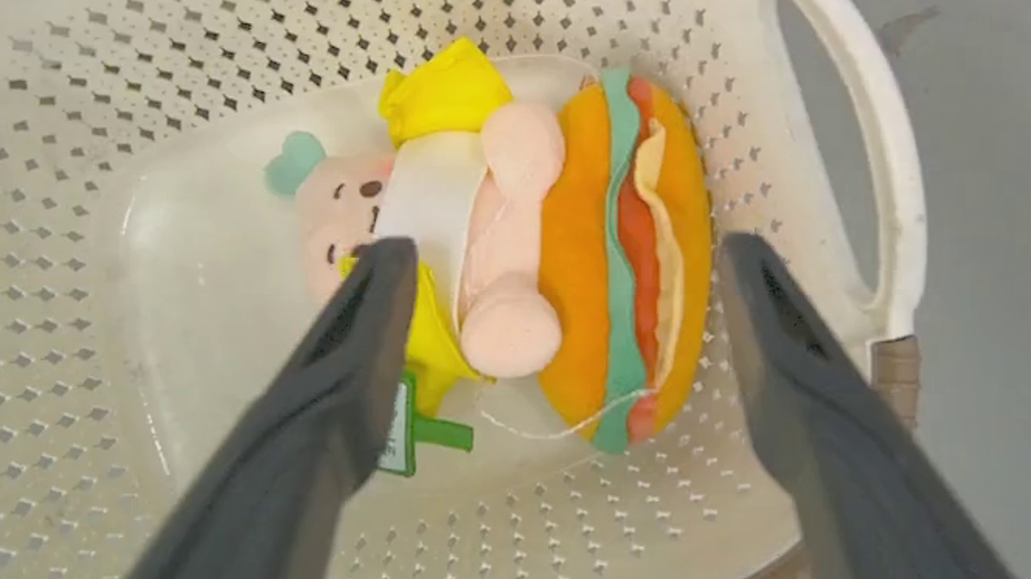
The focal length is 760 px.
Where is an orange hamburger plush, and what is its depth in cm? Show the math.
Location: (624, 230)
Edges: (612, 450), (635, 77)
Size in the image = √((635 − 612)² + (450 − 77)²) = 374 px
Actual size ≈ 14.1 cm
Distance = focal length × actual size ÷ size in the image = 760 × 14.1 ÷ 374 = 28.7 cm
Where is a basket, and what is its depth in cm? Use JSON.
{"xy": [30, 87], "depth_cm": 26.5}
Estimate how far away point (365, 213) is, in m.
0.284
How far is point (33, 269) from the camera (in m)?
0.296
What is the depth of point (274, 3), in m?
0.276
